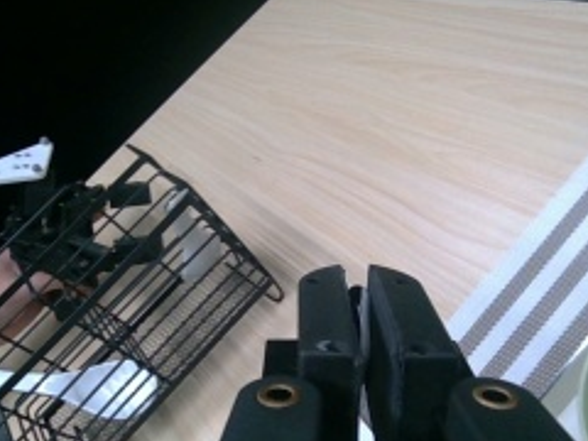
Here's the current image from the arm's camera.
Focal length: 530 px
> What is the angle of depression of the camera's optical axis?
43°
